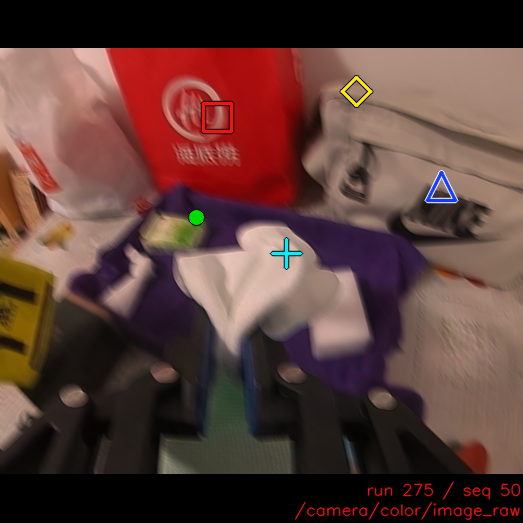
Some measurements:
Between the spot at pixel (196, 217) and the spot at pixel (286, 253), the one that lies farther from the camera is the spot at pixel (196, 217).
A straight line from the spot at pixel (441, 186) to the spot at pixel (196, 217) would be 12.7in long.
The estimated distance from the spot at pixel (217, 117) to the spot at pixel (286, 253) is 10.5in.
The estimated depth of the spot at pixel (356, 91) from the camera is 10.4in.
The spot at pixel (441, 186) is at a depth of 10.1in.
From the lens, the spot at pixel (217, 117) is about 12.7in away.
